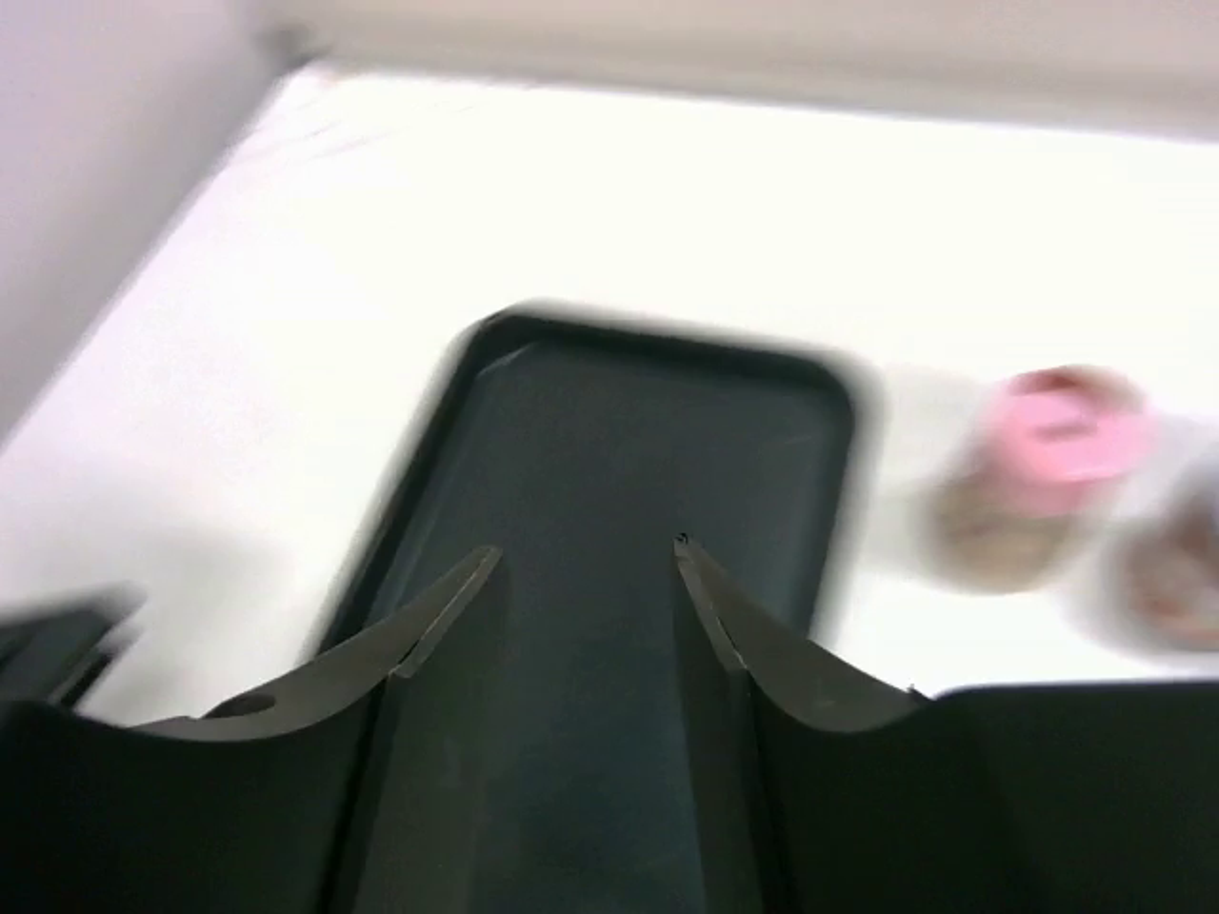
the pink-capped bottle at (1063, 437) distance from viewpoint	26.2 centimeters.
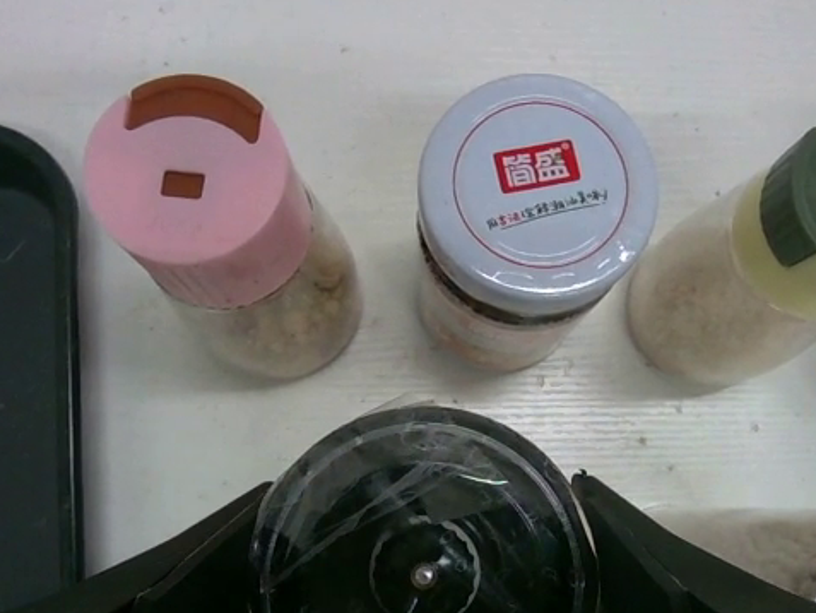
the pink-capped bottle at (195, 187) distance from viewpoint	15.1 centimeters.
